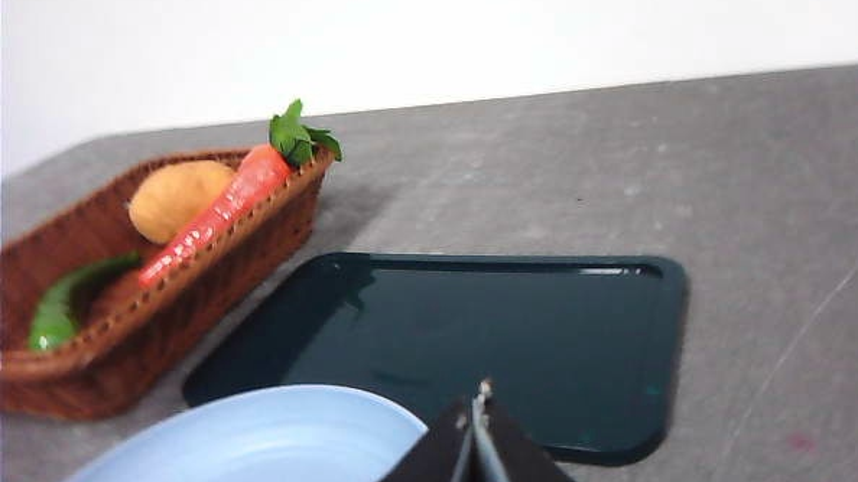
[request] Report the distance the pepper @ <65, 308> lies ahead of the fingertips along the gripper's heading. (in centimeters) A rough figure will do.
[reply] 29 centimeters
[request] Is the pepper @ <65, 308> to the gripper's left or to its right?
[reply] left
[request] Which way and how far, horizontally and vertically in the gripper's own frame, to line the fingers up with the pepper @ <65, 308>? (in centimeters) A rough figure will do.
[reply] 26 centimeters to the left, 9 centimeters down
